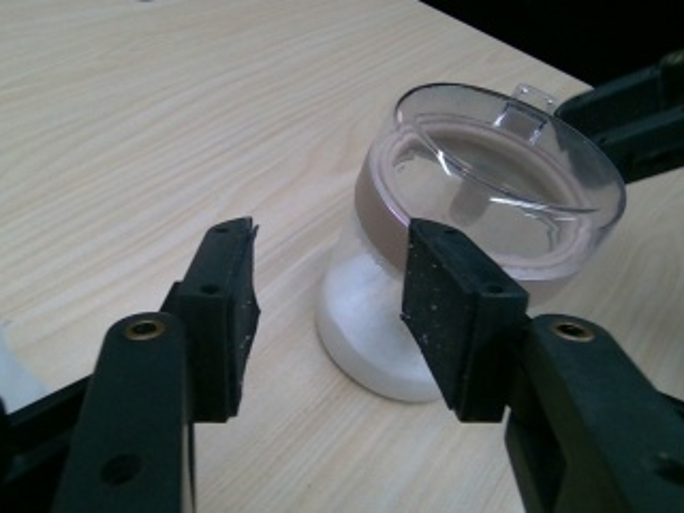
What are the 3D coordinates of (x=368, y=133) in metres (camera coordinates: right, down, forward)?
(0.018, -0.086, 0.329)

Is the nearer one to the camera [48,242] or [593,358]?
[593,358]

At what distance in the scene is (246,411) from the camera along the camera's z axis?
18.5 cm

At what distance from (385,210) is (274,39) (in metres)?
0.306

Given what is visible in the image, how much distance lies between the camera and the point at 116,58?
32.1cm

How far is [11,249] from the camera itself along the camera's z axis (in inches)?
8.06

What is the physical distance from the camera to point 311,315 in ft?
0.728

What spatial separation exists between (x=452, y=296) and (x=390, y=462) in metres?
0.127

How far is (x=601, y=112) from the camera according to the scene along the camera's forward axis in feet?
0.703

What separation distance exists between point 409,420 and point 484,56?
14.90 inches

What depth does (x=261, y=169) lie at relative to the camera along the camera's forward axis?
279mm

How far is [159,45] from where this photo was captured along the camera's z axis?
344 millimetres

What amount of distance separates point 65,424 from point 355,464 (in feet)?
0.455

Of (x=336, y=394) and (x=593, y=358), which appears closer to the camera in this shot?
(x=593, y=358)

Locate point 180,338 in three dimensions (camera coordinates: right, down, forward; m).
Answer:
(-0.025, 0.013, 0.069)

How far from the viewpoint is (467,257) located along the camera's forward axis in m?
0.091

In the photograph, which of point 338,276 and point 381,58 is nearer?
point 338,276

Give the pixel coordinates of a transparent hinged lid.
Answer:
(499, 161)
